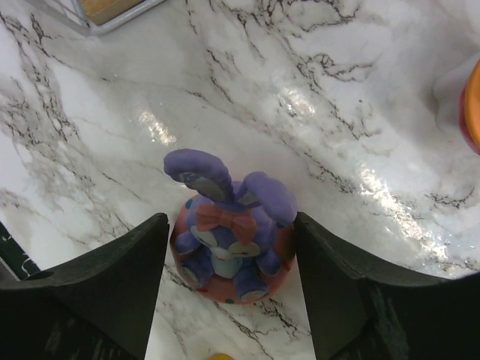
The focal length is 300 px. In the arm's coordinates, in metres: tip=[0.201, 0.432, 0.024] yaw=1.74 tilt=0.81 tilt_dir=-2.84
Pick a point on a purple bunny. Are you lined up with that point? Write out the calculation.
Purple bunny: at (234, 219)
Going straight down, the gripper lands at: (229, 220)
Offset right in the picture ≈ 0.008 m
Offset up in the picture ≈ 0.006 m
Picture right, in the arm's axes = (cos(yaw), sin(yaw)) = (cos(1.74), sin(1.74)) = (-0.168, 0.986)
Picture up, in the arm's axes = (-sin(yaw), cos(yaw)) = (-0.986, -0.168)
Move = offset right × picture right + offset up × picture up = 0.008 × (-0.168, 0.986) + 0.006 × (-0.986, -0.168) = (-0.007, 0.007) m
New position = tip + move = (0.201, 0.432) + (-0.007, 0.007) = (0.194, 0.439) m
Distance to move = √((-0.007)² + 0.007²) = 0.010 m
Lined up (within 0.02 m)? 0.010 < 0.02, so yes
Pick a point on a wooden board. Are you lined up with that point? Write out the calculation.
Wooden board: at (100, 11)
Going straight down, the gripper lands at: (229, 220)
Offset right in the picture ≈ -0.061 m
Offset up in the picture ≈ 0.104 m
Picture right, in the arm's axes = (cos(yaw), sin(yaw)) = (cos(1.74), sin(1.74)) = (-0.168, 0.986)
Picture up, in the arm's axes = (-sin(yaw), cos(yaw)) = (-0.986, -0.168)
Move = offset right × picture right + offset up × picture up = -0.061 × (-0.168, 0.986) + 0.104 × (-0.986, -0.168) = (-0.092, -0.078) m
New position = tip + move = (0.201, 0.432) + (-0.092, -0.078) = (0.109, 0.354) m
Distance to move = √((-0.092)² + (-0.078)²) = 0.121 m
Lined up (within 0.02 m)? 0.121 ≥ 0.02, so no
